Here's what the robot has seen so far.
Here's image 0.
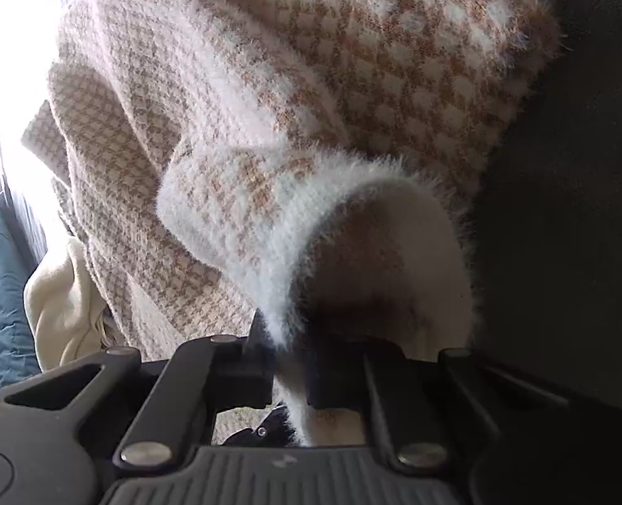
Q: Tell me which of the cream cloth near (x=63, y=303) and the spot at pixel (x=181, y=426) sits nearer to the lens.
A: spot at pixel (x=181, y=426)
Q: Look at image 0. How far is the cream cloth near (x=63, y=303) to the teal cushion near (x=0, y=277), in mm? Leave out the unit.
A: 675
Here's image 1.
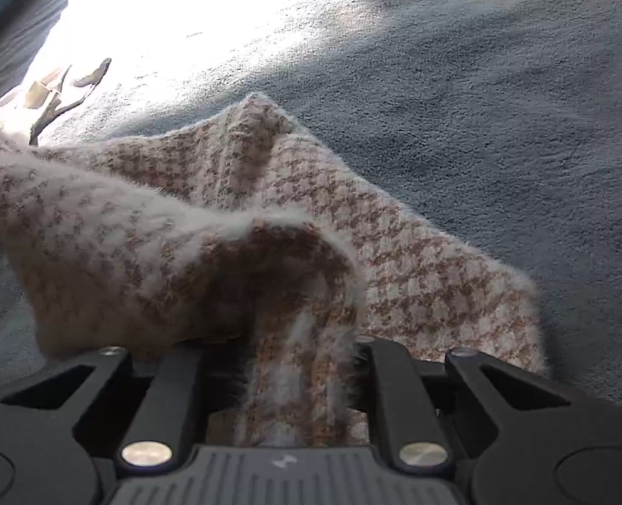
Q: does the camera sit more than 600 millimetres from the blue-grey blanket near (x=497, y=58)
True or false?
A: False
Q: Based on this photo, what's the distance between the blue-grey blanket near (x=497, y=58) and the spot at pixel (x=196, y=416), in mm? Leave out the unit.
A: 315
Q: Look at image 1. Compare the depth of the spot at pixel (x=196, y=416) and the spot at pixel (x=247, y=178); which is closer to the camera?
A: spot at pixel (x=196, y=416)
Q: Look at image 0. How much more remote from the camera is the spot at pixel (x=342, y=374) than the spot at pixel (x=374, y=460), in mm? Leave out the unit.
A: 32
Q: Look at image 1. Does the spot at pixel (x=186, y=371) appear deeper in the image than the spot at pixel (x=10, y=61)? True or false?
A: False
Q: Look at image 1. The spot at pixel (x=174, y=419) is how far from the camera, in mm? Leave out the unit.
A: 68
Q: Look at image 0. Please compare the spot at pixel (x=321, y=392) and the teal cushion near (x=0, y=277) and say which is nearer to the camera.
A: spot at pixel (x=321, y=392)
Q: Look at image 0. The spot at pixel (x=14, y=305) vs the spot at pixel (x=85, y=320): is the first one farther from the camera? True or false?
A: True
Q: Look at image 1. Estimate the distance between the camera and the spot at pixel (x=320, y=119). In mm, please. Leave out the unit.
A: 317
